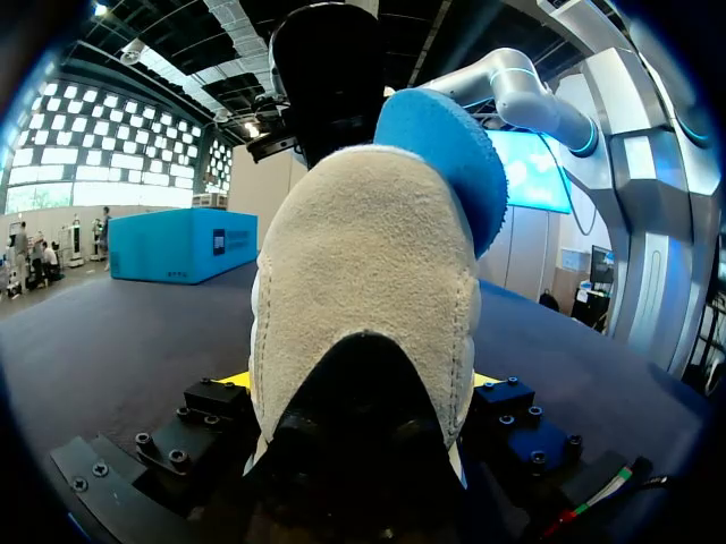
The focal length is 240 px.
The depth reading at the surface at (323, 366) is 6.3 centimeters.
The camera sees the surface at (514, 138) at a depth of 142.4 centimeters.
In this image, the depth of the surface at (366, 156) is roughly 7.1 centimeters.
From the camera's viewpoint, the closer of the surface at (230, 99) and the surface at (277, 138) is the surface at (277, 138).
